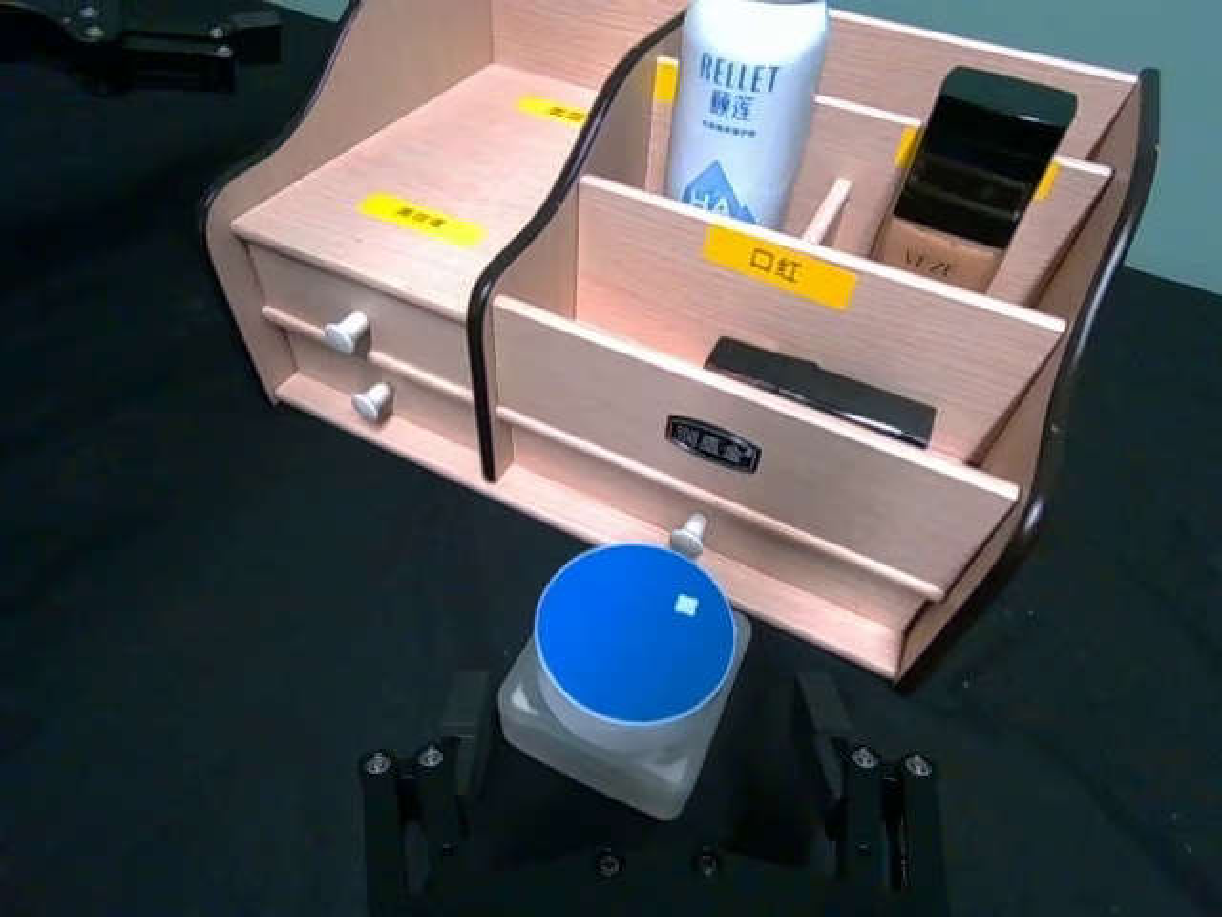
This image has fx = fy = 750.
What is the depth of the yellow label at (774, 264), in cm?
23.9
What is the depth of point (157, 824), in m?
0.21
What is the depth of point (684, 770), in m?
0.19
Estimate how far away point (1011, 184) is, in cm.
22.2
